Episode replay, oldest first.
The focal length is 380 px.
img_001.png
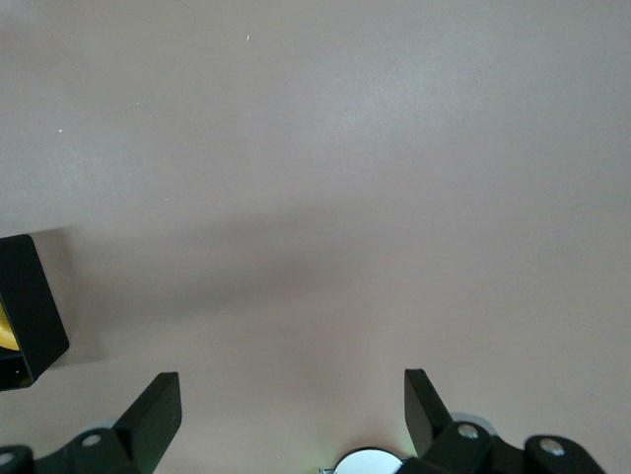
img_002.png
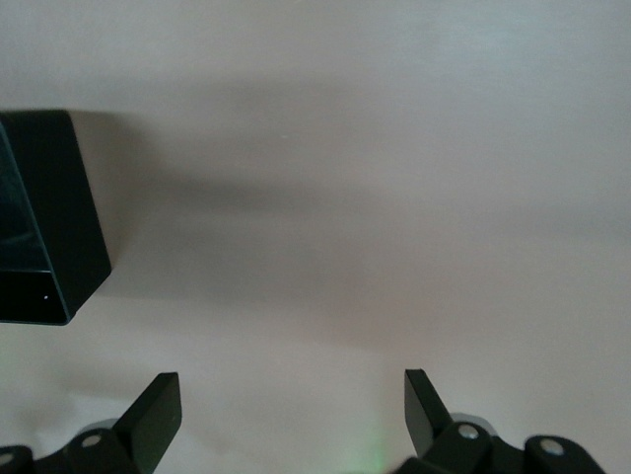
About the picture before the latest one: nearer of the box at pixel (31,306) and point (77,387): The box at pixel (31,306).
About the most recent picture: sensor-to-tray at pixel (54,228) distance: 41.3 cm.
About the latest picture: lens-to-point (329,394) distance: 57.3 cm.
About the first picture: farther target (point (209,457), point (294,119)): Point (209,457).
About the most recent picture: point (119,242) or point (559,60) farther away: Point (119,242).
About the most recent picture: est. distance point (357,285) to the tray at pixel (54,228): 35.3 cm.
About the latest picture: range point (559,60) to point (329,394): 50.4 cm.
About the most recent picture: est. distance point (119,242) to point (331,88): 33.8 cm.
